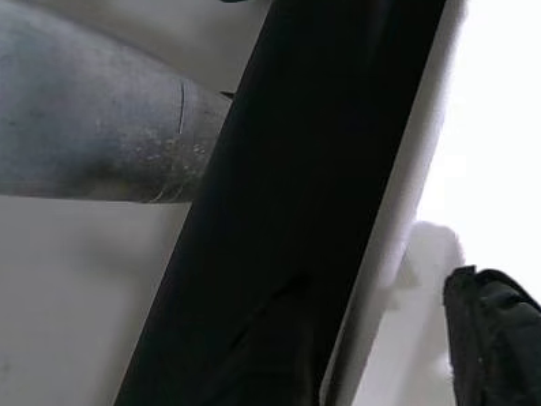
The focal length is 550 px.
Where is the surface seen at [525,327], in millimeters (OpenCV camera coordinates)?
(37, 18, 74)

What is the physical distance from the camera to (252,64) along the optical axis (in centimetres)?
13.1

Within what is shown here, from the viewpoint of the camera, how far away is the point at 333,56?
0.390ft

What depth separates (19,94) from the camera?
222 mm

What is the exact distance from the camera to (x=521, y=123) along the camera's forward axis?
0.130 m

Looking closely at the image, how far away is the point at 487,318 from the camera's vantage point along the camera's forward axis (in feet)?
0.259

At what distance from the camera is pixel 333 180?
11.6cm

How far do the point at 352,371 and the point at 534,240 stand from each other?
0.068 m

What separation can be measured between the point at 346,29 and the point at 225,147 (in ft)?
0.123

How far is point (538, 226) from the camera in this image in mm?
134

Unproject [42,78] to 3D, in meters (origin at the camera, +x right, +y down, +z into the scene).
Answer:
(-0.088, -0.048, 0.227)

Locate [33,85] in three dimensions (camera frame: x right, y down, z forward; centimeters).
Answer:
(-9.0, -4.5, 22.5)

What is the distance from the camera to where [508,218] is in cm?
13.0

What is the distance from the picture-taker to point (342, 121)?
0.117 meters
